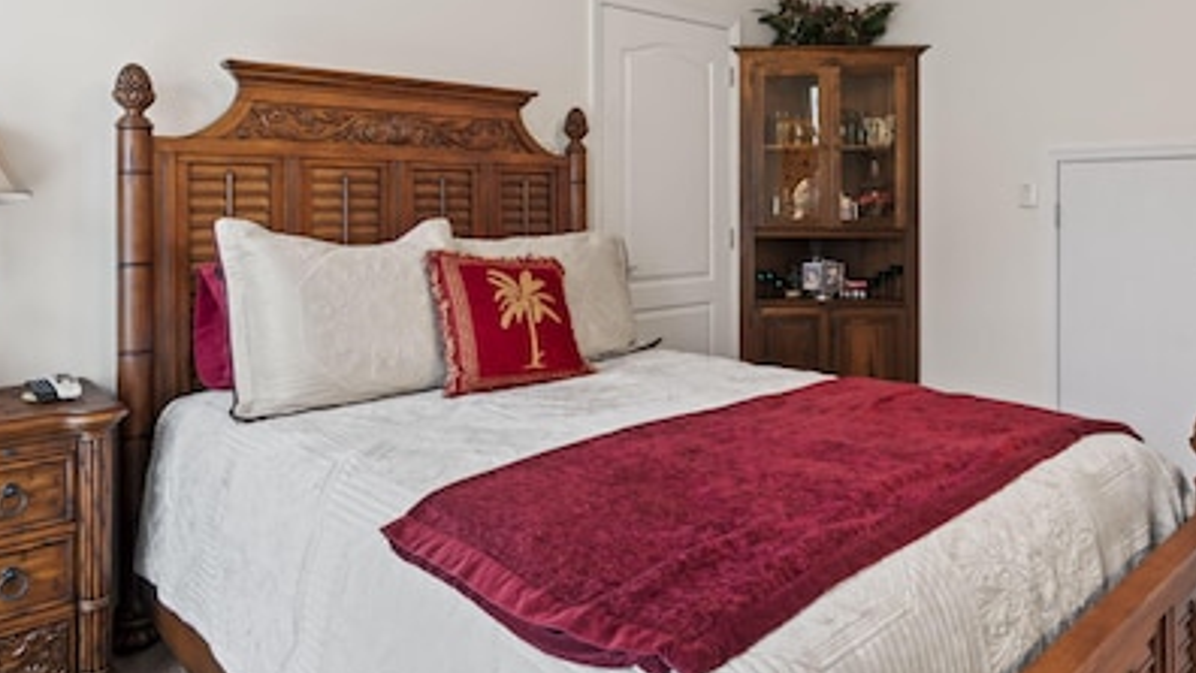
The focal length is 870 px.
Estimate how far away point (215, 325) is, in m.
2.537
